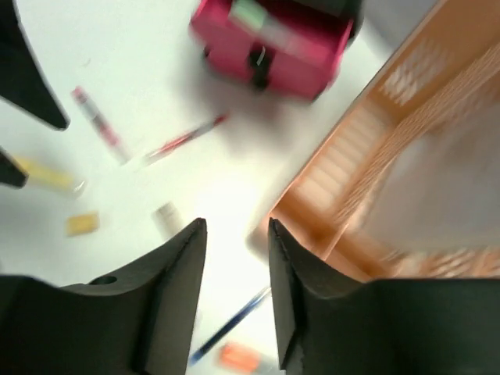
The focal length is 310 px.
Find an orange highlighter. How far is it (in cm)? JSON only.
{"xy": [237, 357], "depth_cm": 37.5}
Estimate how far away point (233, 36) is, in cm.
34.3
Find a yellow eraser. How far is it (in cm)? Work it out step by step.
Position in the image: (80, 224)
Edges: (80, 214), (84, 233)
Size in pixels = sqrt((84 - 80)**2 + (233 - 214)**2) = 19 px
Real size ~ 2.5 cm
Distance = focal length * real size / size in pixels = 310 * 2.5 / 19 = 40.8 cm
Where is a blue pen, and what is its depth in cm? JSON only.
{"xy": [255, 301], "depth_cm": 41.0}
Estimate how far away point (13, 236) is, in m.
0.39
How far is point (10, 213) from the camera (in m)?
0.40
